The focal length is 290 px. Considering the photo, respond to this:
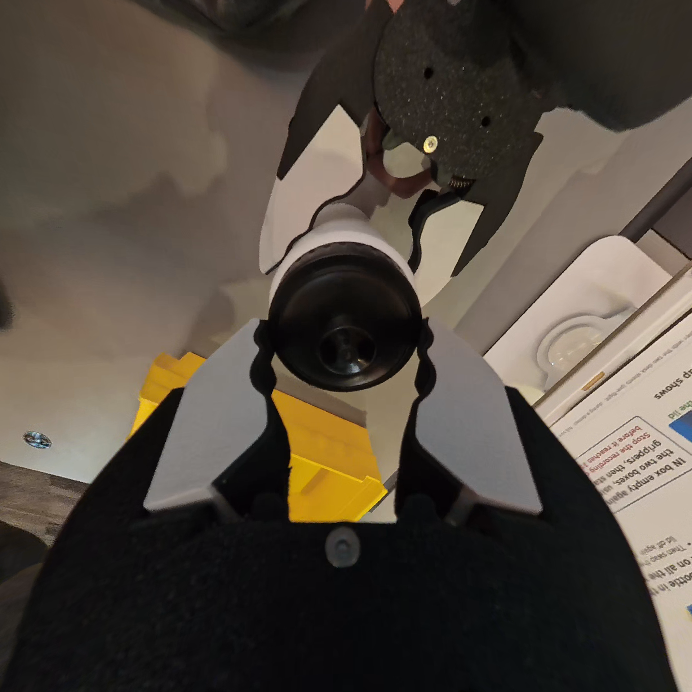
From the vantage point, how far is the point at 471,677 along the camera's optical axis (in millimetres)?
37

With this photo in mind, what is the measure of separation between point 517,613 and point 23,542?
326mm

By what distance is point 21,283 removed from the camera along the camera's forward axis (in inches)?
12.25

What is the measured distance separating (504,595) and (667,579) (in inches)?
10.87

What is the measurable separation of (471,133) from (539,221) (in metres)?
0.223

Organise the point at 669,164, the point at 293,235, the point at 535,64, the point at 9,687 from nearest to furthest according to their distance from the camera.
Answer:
the point at 9,687 < the point at 535,64 < the point at 293,235 < the point at 669,164

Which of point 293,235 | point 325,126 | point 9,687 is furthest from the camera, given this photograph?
point 293,235

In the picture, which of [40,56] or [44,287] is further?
[44,287]

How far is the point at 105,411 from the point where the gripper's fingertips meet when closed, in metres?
0.434

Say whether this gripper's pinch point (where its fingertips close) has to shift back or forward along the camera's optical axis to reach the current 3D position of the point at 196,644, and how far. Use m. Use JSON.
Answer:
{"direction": "back", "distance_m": 0.104}

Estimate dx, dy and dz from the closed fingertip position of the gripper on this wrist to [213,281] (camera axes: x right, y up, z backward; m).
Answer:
(-0.144, 0.060, -0.172)

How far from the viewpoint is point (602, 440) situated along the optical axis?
226mm

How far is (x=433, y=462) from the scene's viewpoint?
67 mm

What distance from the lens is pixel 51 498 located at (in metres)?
1.594

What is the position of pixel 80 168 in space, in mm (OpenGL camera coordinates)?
(-238, 159, -261)

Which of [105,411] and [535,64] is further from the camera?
[105,411]

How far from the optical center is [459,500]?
6.3 centimetres

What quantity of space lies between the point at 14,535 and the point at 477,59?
392 mm

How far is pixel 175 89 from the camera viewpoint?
0.771 feet

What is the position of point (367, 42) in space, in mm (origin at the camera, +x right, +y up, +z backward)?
(8, 114, -109)

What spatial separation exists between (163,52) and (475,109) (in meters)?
0.256

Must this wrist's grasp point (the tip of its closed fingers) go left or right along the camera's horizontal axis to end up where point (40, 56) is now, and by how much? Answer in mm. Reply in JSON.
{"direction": "left", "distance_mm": 234}

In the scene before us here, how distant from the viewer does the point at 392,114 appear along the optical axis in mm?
119

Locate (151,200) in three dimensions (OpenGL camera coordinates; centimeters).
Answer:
(-18.4, 13.8, -27.5)

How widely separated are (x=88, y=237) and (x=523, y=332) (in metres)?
0.485

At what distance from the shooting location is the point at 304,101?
0.395 ft

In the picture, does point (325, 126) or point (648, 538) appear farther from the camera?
point (648, 538)
